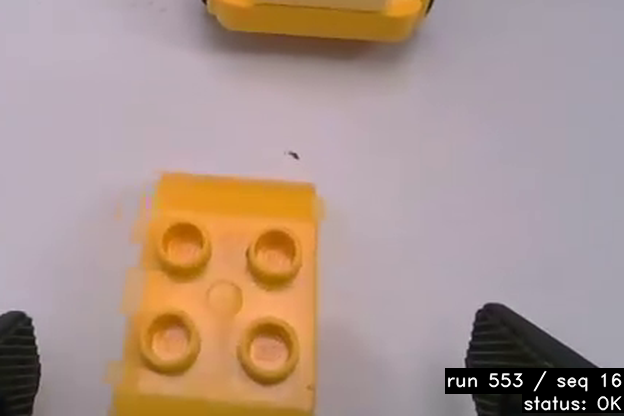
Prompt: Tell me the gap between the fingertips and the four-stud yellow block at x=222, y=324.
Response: 0.8 cm

